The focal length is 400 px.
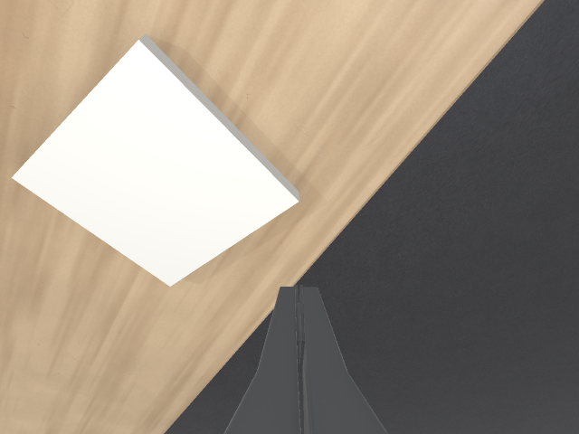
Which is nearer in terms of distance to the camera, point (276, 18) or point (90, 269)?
point (276, 18)

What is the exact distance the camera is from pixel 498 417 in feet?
5.732

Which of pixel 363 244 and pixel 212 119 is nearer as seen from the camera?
pixel 212 119

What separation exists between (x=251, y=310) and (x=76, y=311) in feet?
0.302

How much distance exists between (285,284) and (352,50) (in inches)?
4.42

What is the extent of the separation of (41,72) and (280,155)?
86mm

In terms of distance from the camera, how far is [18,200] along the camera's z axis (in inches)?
6.55

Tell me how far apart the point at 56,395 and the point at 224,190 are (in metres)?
0.211

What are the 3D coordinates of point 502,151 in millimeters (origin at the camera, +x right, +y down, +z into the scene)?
(509, -157, 954)

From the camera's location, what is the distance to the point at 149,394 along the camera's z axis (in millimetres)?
261

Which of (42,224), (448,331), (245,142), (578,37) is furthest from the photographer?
(448,331)

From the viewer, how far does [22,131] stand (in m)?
0.147

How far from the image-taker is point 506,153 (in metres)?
0.957

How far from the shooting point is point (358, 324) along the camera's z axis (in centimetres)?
135.9

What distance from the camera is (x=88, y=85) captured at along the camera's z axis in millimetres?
137

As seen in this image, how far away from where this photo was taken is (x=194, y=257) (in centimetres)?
17.6

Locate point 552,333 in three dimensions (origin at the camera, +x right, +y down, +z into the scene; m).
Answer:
(0.909, 0.402, 1.381)
